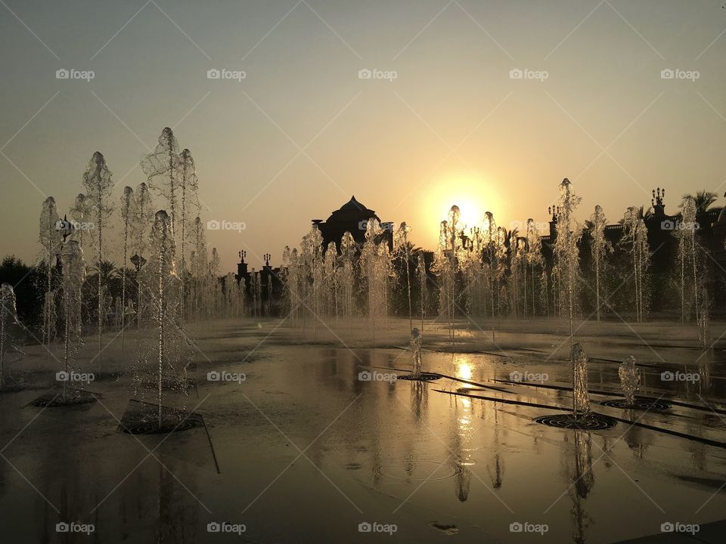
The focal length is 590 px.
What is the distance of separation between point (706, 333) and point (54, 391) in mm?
20418

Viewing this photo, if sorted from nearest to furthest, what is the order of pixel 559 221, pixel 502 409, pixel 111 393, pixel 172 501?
pixel 172 501, pixel 502 409, pixel 111 393, pixel 559 221

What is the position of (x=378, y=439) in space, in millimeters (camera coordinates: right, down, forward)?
(178, 1919, 6715)

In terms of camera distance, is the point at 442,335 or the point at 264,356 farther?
the point at 442,335

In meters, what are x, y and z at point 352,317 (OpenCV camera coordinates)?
(-0.79, 3.54, 45.38)

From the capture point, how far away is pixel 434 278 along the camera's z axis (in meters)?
53.6

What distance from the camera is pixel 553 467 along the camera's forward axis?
18.4 ft

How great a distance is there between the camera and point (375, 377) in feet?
38.3

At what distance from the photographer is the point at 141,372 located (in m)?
12.6

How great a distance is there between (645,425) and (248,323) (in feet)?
119

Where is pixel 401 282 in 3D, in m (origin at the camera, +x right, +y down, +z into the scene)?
(3.44, 0.90, 51.75)

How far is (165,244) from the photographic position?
843 cm

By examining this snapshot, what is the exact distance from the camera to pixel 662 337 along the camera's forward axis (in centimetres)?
2089

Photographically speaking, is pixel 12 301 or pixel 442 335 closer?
pixel 12 301

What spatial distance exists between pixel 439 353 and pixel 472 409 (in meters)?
8.26

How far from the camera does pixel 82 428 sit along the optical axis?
7.36 m

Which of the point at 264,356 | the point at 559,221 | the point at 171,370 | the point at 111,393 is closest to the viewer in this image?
the point at 111,393

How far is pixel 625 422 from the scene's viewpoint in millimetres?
7355

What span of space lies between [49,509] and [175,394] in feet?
17.1

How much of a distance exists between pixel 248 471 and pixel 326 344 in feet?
47.7

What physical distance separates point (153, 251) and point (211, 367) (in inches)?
218

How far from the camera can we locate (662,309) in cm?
3775

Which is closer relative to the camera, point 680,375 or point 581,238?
point 680,375
